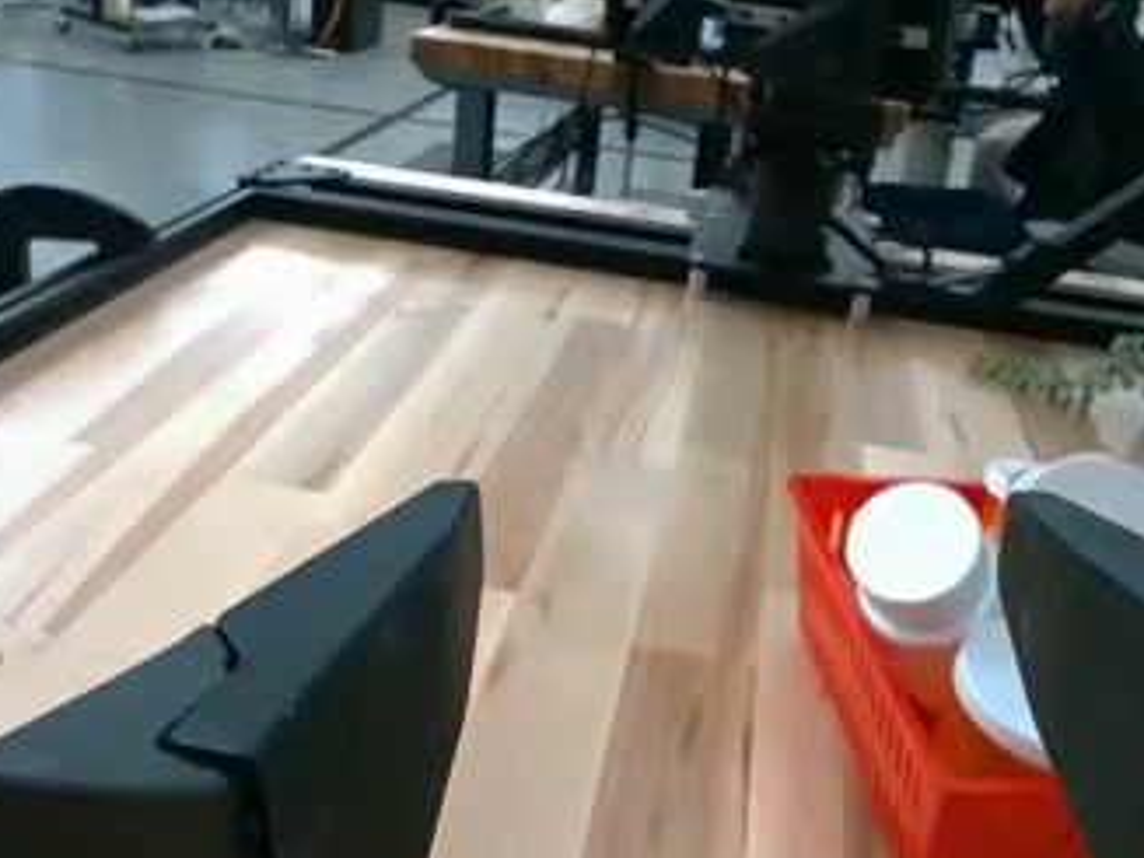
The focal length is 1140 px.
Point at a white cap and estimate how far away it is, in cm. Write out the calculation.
Position in the image: (914, 530)
Edges: (920, 485), (920, 642)
Apparent span = 642 - 485 = 157 px
Real span: about 4.2 cm
Distance = focal length * real span / apparent span = 1140 * 4.2 / 157 = 30.5 cm
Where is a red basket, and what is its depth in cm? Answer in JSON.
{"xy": [991, 856], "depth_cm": 28.5}
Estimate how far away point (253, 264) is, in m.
0.691
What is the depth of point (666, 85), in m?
1.706
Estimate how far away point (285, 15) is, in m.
5.269
